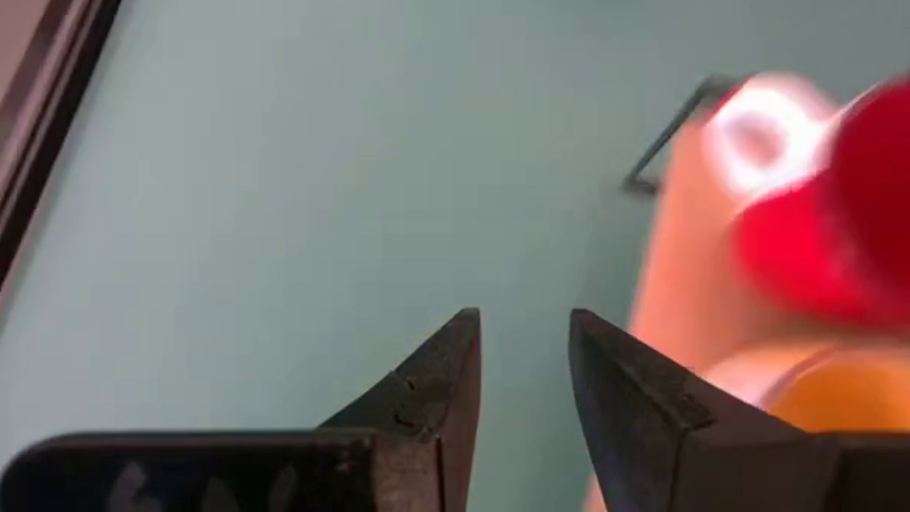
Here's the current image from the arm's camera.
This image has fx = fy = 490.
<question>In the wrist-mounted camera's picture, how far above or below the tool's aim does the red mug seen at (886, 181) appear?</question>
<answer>2 cm up</answer>
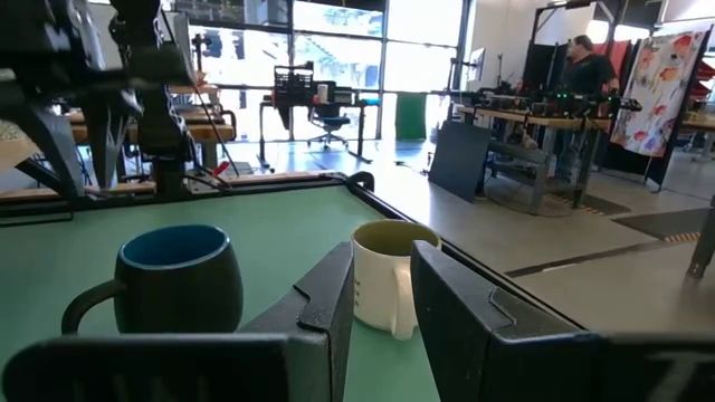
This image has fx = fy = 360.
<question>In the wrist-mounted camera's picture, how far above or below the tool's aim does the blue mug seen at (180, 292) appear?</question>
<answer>10 cm down</answer>
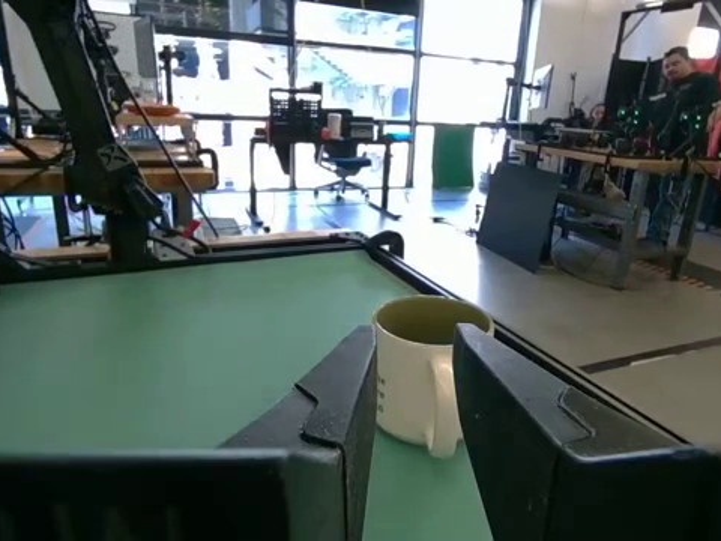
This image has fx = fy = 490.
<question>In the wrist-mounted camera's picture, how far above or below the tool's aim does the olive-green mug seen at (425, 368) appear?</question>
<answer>13 cm down</answer>
